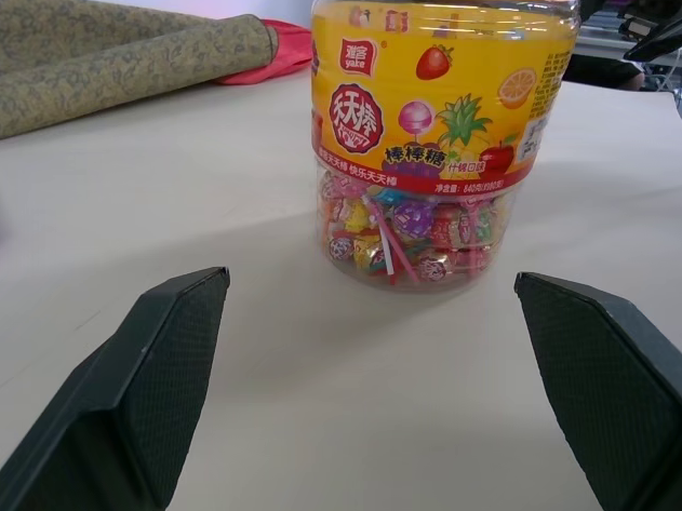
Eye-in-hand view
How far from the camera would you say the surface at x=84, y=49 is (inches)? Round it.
22 in.

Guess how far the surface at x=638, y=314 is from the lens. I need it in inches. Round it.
3 in.

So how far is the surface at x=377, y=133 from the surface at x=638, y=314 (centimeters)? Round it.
15 cm.

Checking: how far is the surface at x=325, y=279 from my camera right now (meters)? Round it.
0.27 m.

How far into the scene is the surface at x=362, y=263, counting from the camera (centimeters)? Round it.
25 cm.

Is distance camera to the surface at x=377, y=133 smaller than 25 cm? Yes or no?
Yes.

